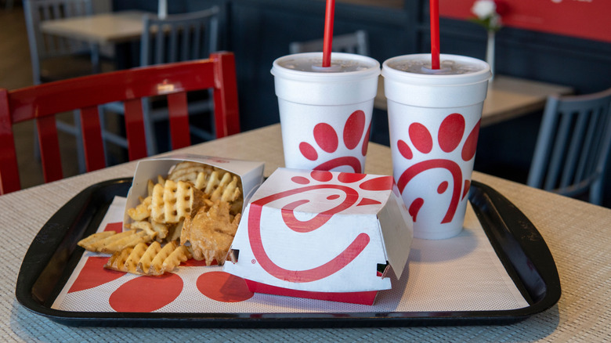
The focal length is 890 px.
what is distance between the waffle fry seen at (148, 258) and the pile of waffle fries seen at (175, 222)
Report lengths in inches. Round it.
Roughly 2 in

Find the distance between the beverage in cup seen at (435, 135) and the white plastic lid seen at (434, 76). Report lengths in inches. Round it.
Roughly 2 in

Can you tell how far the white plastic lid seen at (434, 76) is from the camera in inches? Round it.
Roughly 27 in

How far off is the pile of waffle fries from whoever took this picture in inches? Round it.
Roughly 29 in

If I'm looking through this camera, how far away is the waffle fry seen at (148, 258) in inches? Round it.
Roughly 28 in

